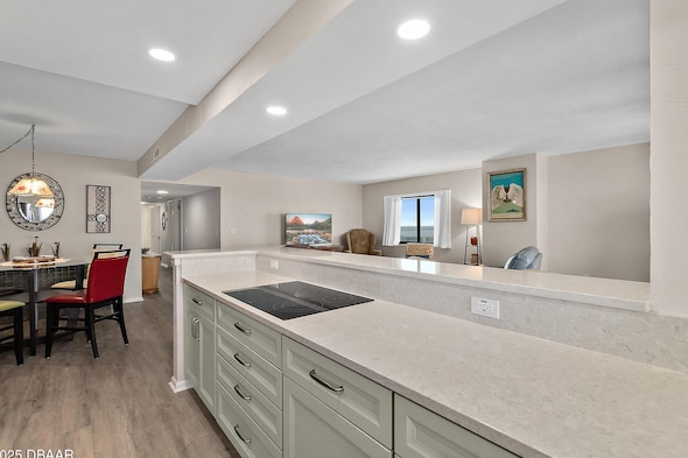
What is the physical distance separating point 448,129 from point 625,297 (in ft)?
10.2

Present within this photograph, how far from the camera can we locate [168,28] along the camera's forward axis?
167 cm

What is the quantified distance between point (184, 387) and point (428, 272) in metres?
2.16

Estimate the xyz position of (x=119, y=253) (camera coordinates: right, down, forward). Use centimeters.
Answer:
(-303, 33, 448)

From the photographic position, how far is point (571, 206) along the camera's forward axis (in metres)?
4.91

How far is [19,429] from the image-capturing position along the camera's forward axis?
2.04 metres

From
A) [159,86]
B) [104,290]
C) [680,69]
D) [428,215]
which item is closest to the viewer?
[680,69]

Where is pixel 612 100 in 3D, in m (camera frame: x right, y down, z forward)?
(2.42, -1.15, 2.86)

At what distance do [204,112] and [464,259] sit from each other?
5353mm

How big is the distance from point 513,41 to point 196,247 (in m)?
7.40

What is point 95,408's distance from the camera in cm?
228

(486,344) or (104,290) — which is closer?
(486,344)

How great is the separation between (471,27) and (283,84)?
3.33ft

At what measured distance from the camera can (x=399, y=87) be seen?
261cm

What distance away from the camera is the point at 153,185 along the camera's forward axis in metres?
6.39

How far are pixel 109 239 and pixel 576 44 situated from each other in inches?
243

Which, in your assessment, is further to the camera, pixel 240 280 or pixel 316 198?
pixel 316 198

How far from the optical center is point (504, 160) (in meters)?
5.23

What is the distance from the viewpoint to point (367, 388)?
94 centimetres

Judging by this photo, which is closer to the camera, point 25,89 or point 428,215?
point 25,89

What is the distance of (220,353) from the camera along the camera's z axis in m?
1.91

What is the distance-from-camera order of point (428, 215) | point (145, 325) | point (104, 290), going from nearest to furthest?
point (104, 290)
point (145, 325)
point (428, 215)

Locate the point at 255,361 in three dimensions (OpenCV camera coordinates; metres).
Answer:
(-0.41, 0.62, 1.52)
